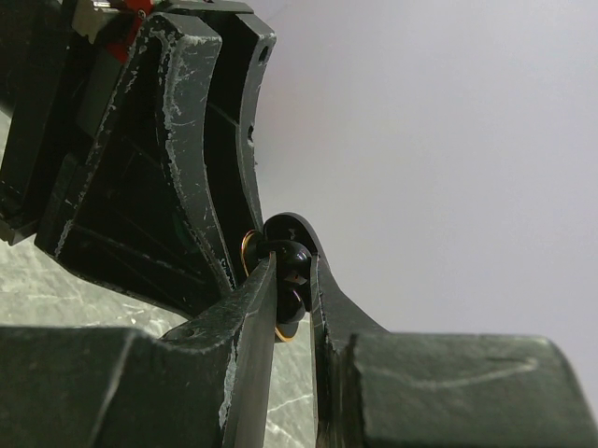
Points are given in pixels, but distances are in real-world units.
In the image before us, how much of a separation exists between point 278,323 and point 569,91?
70.6 centimetres

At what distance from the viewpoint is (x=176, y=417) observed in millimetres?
46

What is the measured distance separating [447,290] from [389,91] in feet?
1.373

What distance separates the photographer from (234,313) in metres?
0.089

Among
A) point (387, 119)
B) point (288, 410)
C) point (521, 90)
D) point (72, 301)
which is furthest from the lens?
point (387, 119)

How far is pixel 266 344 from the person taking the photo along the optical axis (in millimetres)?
106

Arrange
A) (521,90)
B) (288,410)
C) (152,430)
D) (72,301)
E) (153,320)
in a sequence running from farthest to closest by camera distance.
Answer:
(521,90) > (288,410) > (153,320) > (72,301) > (152,430)

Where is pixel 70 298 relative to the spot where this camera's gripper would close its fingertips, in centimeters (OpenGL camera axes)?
(-24.5, -6.3, -23.7)

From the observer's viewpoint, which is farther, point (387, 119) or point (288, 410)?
point (387, 119)

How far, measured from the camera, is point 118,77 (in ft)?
0.329

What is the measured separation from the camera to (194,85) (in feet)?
0.338

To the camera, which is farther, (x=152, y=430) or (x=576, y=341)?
(x=576, y=341)

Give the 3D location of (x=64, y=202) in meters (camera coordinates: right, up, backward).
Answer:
(-0.079, 0.007, -0.119)

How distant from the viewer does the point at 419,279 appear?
2.413ft

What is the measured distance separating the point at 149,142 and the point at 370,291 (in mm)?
710

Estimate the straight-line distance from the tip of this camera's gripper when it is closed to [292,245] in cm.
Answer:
0.9

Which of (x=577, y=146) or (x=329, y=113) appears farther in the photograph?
(x=329, y=113)

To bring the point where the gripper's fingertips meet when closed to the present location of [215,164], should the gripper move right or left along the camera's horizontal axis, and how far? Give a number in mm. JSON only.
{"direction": "left", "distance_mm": 32}

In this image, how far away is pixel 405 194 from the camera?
74.3 centimetres

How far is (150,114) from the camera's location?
109mm

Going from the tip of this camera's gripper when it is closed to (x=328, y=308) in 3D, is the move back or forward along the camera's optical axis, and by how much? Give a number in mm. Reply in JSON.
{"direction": "back", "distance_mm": 57}

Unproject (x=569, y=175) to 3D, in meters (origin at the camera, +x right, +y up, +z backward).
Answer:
(0.452, 0.079, -0.623)

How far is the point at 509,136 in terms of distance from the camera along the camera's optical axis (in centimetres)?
66.0

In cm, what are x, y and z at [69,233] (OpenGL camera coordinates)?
(-8.2, -0.4, -12.6)

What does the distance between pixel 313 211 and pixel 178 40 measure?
74.4 centimetres

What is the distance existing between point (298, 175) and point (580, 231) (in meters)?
0.548
